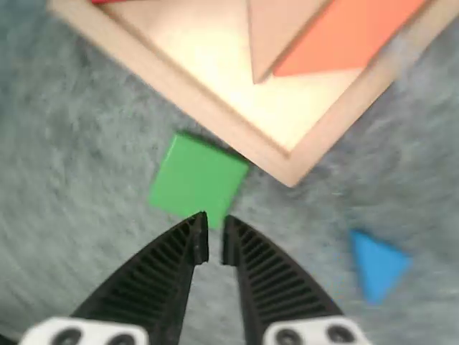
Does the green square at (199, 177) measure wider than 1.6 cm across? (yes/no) Yes
